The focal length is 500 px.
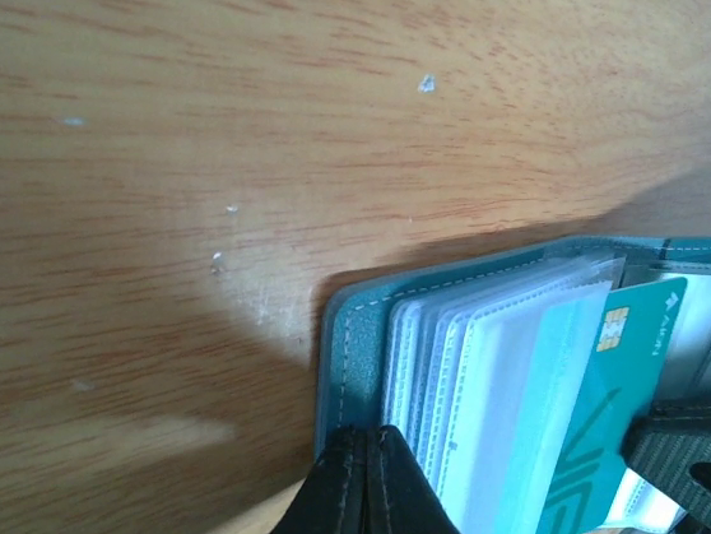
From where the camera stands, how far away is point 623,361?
12.2cm

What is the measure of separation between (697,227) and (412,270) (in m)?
0.138

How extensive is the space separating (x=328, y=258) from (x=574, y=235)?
0.073m

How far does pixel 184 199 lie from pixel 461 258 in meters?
0.058

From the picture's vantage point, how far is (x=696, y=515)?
5.23 inches

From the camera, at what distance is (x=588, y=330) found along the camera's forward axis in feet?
0.359

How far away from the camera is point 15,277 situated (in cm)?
5.6

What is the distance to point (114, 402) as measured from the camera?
6.8 cm

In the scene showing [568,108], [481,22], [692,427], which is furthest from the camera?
[692,427]

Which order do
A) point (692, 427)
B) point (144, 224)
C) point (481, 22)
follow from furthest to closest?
point (692, 427)
point (481, 22)
point (144, 224)

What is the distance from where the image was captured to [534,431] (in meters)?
0.111

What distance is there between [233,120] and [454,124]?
0.135 feet

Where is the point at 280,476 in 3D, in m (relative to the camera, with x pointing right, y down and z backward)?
(-0.014, 0.039, -0.091)

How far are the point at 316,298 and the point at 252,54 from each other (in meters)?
0.038

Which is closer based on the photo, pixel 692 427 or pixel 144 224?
pixel 144 224

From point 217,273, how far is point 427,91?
45 mm

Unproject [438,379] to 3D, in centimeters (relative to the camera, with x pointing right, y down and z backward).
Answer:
(1.4, 1.9, -8.6)

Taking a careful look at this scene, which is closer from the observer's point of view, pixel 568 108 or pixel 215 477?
pixel 215 477

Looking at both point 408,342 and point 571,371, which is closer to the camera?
point 408,342

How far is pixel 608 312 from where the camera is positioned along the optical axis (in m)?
0.112

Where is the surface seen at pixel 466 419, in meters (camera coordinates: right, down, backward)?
(0.021, 0.029, -0.093)

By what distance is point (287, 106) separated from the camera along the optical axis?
0.069 meters

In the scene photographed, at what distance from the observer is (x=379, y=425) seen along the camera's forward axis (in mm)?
93
